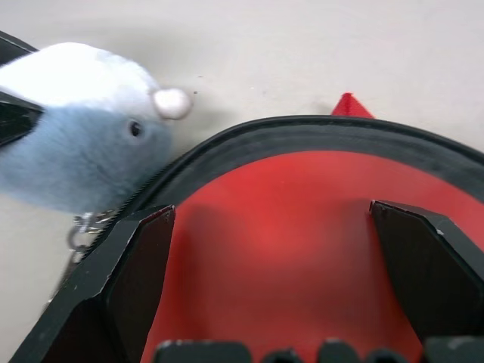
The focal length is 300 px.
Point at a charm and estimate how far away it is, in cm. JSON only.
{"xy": [76, 152], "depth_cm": 10.4}
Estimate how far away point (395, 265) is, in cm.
8.8
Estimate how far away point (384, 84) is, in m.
0.161
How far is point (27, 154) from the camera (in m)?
0.100
